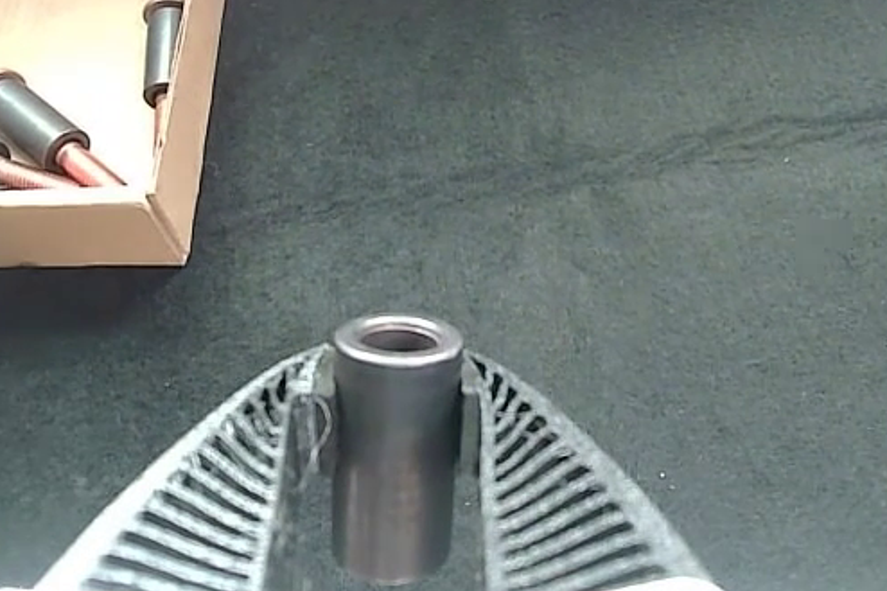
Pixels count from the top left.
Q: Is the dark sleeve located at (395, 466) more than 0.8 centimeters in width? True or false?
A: true
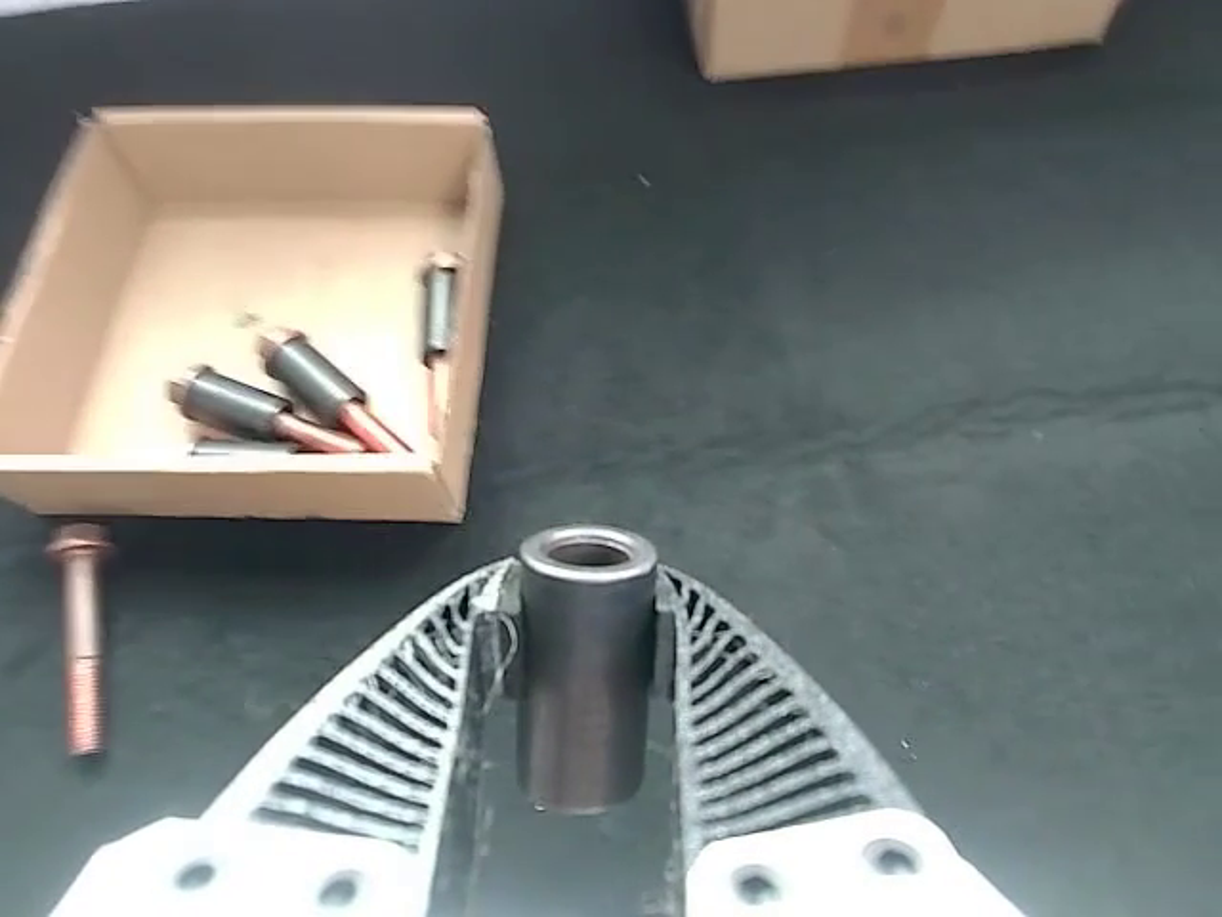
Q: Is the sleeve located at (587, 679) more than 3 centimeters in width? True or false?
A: false
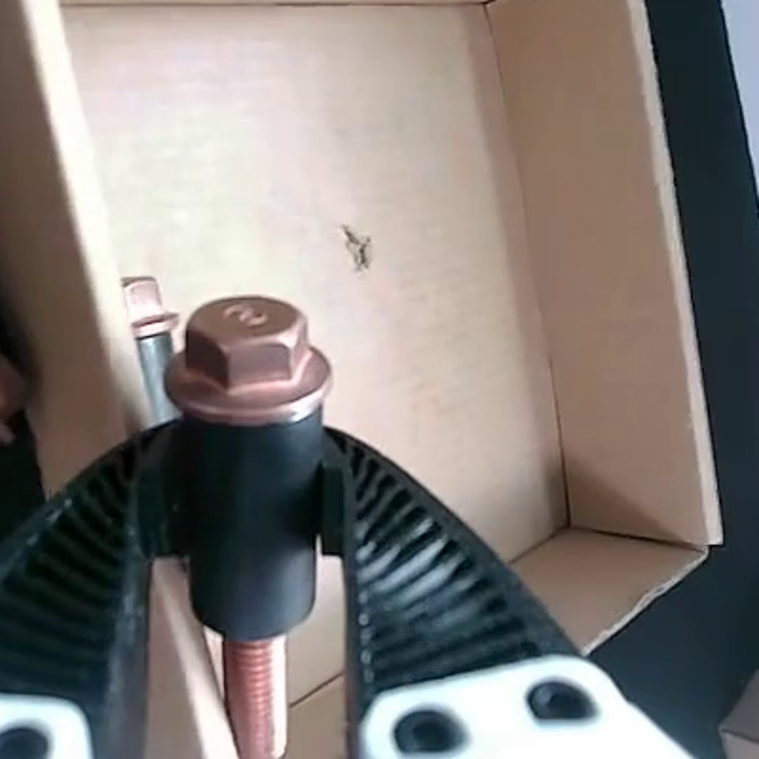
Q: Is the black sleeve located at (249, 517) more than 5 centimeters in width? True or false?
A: false
